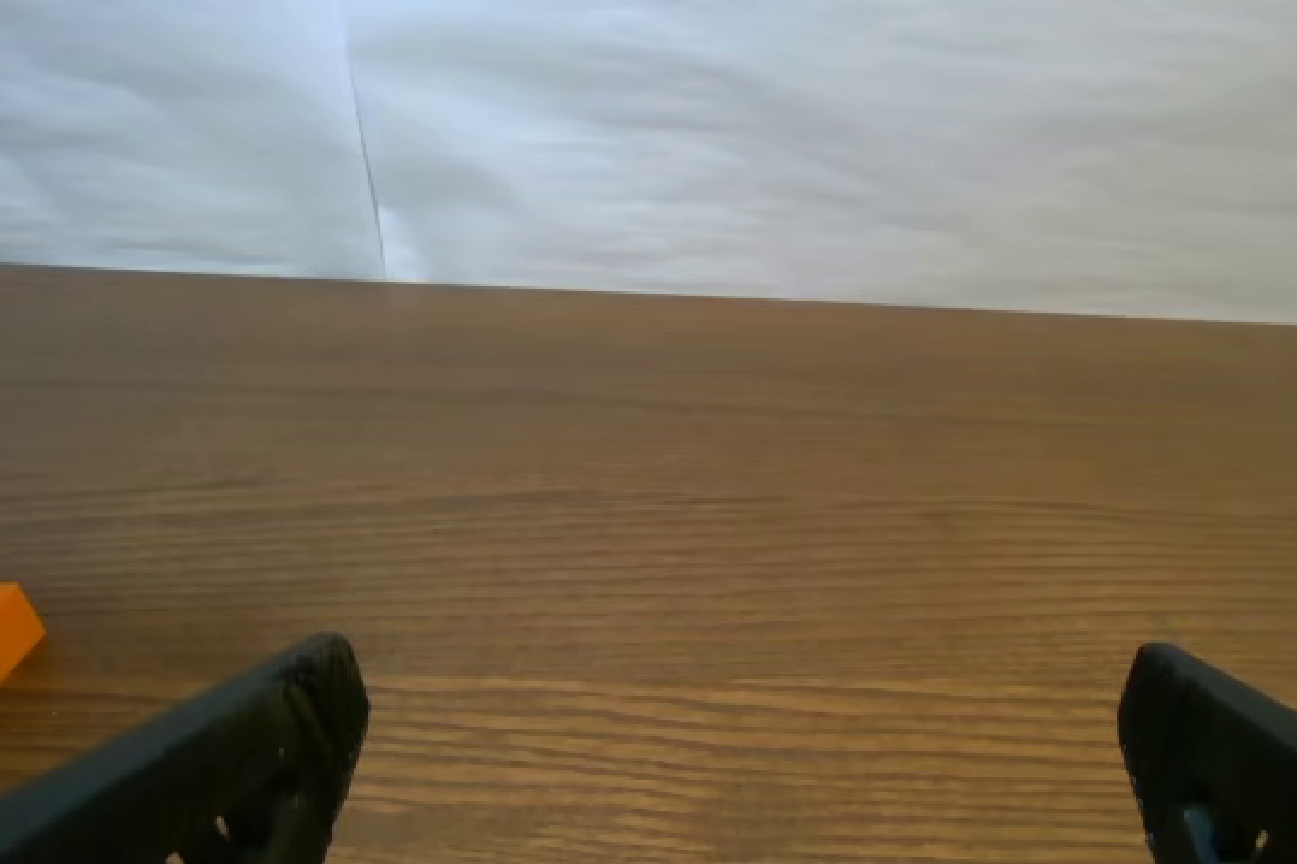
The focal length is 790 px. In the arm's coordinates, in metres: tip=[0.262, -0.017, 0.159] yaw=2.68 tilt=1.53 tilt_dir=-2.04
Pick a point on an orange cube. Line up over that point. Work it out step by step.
Orange cube: pixel (22, 636)
Spot straight below the gripper: below the picture
Offset right in the picture ≈ -0.264 m
Offset up in the picture ≈ 0.142 m
Picture right, in the arm's axes = (cos(yaw), sin(yaw)) = (cos(2.68), sin(2.68)) = (-0.895, 0.445)
Picture up, in the arm's axes = (-sin(yaw), cos(yaw)) = (-0.445, -0.895)
Move = offset right × picture right + offset up × picture up = -0.264 × (-0.895, 0.445) + 0.142 × (-0.445, -0.895) = (0.173, -0.245) m
New position = tip + move = (0.262, -0.017) + (0.173, -0.245) = (0.435, -0.262) m
Length of the move = √(0.173² + (-0.245)²) = 0.300 m
Lined up already (within 0.02 m)? 0.300 ≥ 0.02, so no
